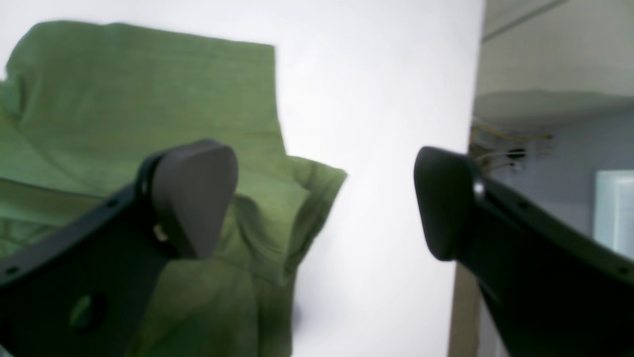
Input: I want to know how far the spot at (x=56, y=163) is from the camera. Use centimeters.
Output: 17.7
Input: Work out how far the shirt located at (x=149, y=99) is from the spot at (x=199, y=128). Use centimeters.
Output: 3.9
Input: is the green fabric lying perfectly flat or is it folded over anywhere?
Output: folded over and rumpled
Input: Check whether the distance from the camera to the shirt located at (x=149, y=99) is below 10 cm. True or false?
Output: False.
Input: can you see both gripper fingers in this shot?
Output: yes, both
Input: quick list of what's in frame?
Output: green garment, white surface, two dark gripper fingers, some metal hardware off to the right
